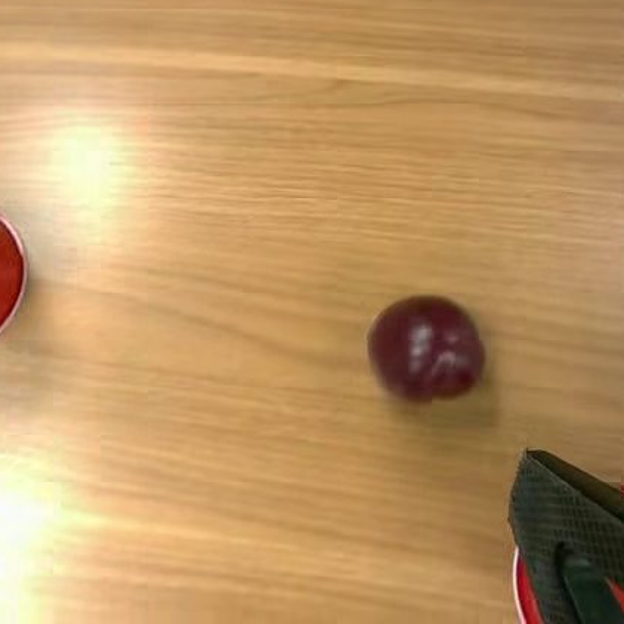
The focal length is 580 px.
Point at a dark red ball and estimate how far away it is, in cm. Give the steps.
Position in the image: (426, 349)
Endpoints: (368, 355), (482, 341)
Span in pixels = sqrt((482 - 368)^2 + (355 - 341)^2) = 115 px
Actual span ≈ 5.2 cm
Distance from the camera = focal length * actual span / span in pixels = 580 * 5.2 / 115 = 26.2 cm
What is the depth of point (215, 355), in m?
0.306
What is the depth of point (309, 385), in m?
0.298
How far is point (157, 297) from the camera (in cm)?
31.8
